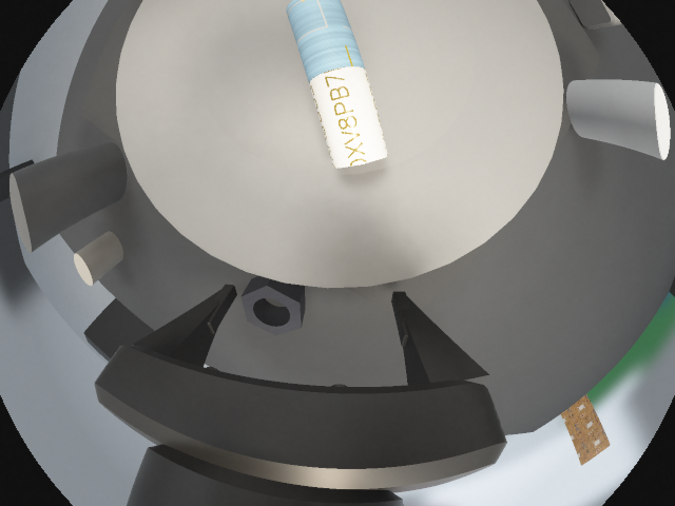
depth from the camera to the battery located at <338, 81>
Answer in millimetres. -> 58 mm
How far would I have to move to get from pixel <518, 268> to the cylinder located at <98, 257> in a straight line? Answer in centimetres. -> 28.8 cm
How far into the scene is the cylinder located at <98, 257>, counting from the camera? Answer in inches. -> 3.8 in
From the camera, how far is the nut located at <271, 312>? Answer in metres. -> 0.129 m
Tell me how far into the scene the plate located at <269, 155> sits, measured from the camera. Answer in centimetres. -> 8.9 cm
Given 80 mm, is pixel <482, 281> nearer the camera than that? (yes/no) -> no
